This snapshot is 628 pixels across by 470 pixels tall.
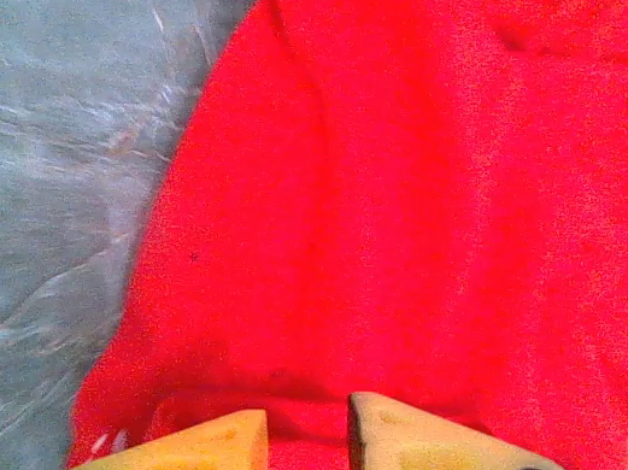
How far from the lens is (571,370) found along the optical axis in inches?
6.79

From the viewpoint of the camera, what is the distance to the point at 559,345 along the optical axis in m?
0.17

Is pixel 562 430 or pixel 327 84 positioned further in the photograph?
pixel 562 430

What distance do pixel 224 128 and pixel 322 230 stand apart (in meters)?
0.04

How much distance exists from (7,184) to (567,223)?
16.8 cm

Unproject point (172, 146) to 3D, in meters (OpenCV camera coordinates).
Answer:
(-0.037, -0.023, 0.123)

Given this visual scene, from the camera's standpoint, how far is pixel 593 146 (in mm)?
173

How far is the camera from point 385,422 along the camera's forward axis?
0.08 meters

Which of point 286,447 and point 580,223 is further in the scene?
point 580,223

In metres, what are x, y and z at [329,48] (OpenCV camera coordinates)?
(0.004, -0.046, 0.118)

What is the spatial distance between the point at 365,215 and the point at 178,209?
48 mm

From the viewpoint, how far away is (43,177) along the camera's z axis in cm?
10.9

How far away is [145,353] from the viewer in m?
0.11

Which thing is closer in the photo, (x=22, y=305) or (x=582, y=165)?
(x=22, y=305)

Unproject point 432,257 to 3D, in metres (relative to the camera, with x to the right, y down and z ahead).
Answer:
(0.033, 0.006, 0.133)

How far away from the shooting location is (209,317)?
113 mm

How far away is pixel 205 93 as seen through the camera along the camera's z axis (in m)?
0.12

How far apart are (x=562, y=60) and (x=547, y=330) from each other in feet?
0.31

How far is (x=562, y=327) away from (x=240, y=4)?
153mm

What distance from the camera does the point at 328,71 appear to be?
0.12 m
